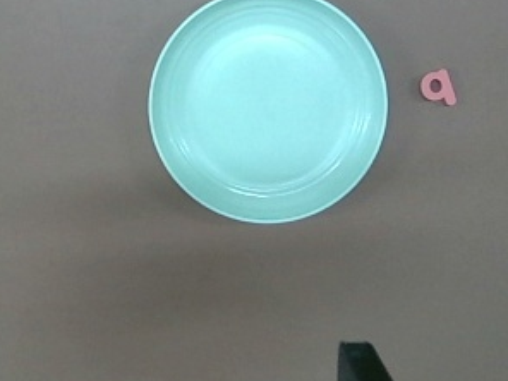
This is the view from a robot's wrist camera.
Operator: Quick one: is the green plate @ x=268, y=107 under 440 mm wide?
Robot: Yep
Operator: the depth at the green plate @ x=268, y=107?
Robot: 0.567 m
